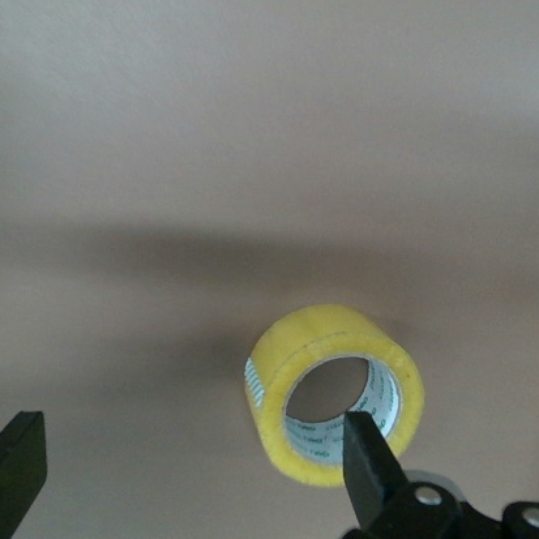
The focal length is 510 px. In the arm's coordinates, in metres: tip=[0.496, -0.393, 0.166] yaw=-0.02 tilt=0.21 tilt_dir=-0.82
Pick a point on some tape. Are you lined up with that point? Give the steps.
Tape: pixel (315, 336)
Going straight down, the gripper lands at: (172, 266)
Error right in the image ≈ 0.085 m
Error up in the image ≈ -0.038 m
Image right, in the arm's axes = (cos(yaw), sin(yaw)) = (cos(-0.02), sin(-0.02)) = (1.000, -0.020)
Image up, in the arm's axes = (-sin(yaw), cos(yaw)) = (0.020, 1.000)
Move = error right × image right + error up × image up = 0.085 × (1.000, -0.020) + (-0.038) × (0.020, 1.000) = (0.084, -0.040) m
Target = tip + move = (0.496, -0.393) + (0.084, -0.040) = (0.580, -0.433) m
Distance to move = √(0.084² + (-0.040)²) = 0.093 m
Lined up (within 0.02 m)? 0.093 ≥ 0.02, so no
